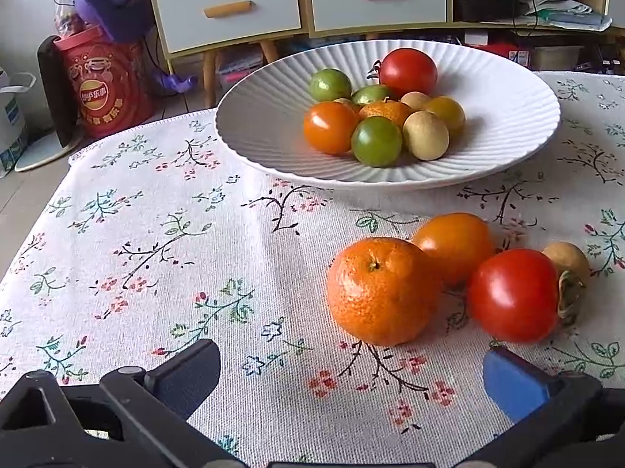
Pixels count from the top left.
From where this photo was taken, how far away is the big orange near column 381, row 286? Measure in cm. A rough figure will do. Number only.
15

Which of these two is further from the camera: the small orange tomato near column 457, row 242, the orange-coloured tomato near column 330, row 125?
orange-coloured tomato

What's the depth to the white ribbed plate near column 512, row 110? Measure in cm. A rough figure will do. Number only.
24

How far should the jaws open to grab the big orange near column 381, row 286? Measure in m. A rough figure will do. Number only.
0.04

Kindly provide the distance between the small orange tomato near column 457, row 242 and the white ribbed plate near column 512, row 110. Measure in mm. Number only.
124

